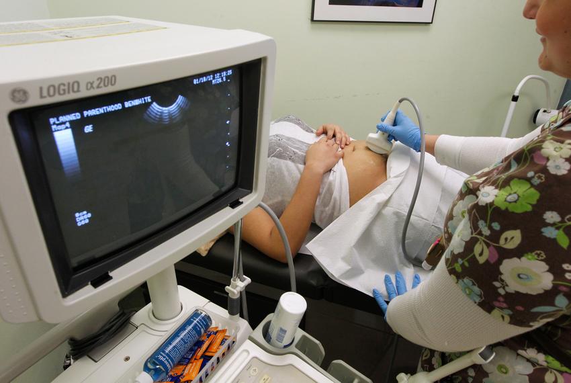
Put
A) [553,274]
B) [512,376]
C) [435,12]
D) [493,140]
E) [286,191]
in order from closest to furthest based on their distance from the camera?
[553,274] → [512,376] → [493,140] → [286,191] → [435,12]

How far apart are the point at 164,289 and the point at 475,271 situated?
54 centimetres

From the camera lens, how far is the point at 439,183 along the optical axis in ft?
4.01

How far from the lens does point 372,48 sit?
1.75 meters

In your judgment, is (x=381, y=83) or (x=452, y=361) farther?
(x=381, y=83)

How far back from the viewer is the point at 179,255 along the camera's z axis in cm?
50

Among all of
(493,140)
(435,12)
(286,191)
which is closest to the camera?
(493,140)

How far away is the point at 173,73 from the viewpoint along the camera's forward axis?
379mm

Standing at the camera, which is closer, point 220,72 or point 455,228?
point 220,72

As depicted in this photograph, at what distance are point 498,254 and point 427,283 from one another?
19 cm

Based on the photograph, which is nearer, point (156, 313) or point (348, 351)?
point (156, 313)

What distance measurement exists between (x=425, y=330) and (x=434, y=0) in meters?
1.58

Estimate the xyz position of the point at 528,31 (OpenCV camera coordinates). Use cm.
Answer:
(122, -80, 173)

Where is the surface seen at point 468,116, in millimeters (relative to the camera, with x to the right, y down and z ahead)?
(1020, -417, 1928)

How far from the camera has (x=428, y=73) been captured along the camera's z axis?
182 cm

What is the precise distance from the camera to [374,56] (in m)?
1.77

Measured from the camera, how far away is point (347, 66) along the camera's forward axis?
5.86 ft

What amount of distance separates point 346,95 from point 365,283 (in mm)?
1123

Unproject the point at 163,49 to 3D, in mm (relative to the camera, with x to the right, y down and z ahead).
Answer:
(-138, -160, 391)

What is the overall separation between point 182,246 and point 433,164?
1.06m

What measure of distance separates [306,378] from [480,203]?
0.43 metres

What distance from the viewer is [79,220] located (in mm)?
400

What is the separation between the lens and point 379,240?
115 cm
